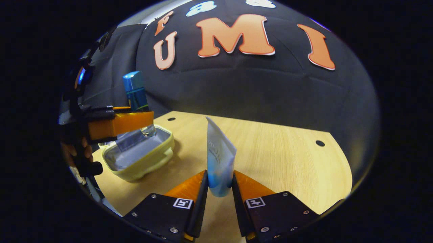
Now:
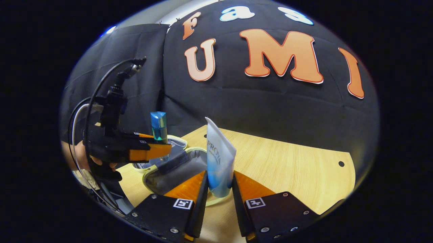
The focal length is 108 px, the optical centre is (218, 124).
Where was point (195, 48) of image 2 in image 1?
[162, 41]
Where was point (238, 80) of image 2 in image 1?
[193, 63]
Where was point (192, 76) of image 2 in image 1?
[158, 66]
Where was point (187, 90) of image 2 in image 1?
[154, 79]
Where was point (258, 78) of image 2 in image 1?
[210, 58]
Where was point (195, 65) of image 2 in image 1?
[160, 55]
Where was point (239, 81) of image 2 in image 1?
[194, 63]
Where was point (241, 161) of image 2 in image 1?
[196, 137]
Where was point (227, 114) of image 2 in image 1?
[187, 96]
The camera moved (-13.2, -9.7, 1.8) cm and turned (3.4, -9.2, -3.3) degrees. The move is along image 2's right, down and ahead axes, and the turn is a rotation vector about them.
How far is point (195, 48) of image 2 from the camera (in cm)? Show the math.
In image 1: (162, 41)
Lens distortion: too large to triangulate
Depth by eye ≈ 51.3 cm
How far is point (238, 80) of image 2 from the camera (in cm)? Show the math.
In image 1: (193, 63)
Lens distortion: too large to triangulate
Depth by eye ≈ 49.5 cm
